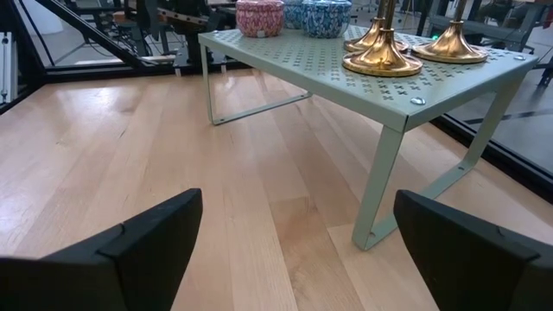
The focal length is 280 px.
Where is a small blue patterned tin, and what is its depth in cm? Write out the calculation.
Location: (327, 13)
Opposite edges: (302, 19), (349, 19)
Size in the image = 349 - 302 = 47 px
Actual size ≈ 5.9 cm
Depth = focal length · actual size / size in the image = 280 · 5.9 / 47 = 35.1 cm
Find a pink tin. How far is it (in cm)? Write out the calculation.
Location: (260, 14)
Opposite edges: (236, 19), (282, 19)
Size in the image = 282 - 236 = 46 px
Actual size ≈ 6.1 cm
Depth = focal length · actual size / size in the image = 280 · 6.1 / 46 = 37.1 cm
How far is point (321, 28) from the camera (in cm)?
35.5
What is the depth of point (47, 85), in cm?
62.0
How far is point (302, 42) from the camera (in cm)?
33.4
